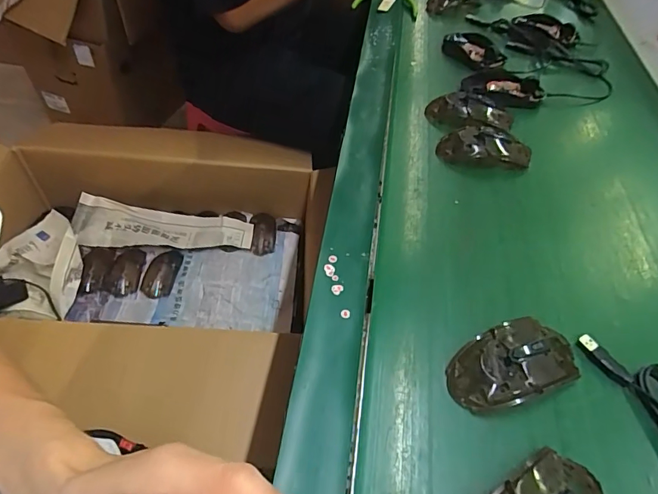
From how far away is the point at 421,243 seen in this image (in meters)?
0.449

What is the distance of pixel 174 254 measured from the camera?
0.882 m

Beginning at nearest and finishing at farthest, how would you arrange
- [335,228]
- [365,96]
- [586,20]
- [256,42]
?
[335,228], [365,96], [586,20], [256,42]

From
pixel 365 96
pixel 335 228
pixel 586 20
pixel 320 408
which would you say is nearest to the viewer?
pixel 320 408

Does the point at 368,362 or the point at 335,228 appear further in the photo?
the point at 335,228

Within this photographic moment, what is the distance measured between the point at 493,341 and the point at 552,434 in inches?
3.08

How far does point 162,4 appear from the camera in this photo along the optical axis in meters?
1.164

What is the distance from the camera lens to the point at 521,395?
33.6cm

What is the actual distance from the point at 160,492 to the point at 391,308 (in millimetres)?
262

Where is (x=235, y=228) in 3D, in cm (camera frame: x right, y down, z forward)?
(-19.3, -3.8, 90.0)

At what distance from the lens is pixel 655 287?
44.4 cm

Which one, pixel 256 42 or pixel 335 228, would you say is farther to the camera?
pixel 256 42

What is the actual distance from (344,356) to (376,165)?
0.791 ft

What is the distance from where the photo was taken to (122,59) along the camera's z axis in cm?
138.6

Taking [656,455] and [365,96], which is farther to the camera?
[365,96]

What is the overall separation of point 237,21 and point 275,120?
359mm

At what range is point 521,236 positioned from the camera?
1.519 feet

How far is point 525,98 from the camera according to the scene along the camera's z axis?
0.620 metres

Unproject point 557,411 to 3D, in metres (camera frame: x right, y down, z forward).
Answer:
(0.177, 0.127, 0.352)

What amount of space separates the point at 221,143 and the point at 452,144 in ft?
1.907

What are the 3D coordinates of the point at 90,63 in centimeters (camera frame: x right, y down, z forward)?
(-75.5, -58.0, 134.4)

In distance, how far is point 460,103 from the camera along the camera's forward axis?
56.6 cm

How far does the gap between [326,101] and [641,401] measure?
0.845 metres
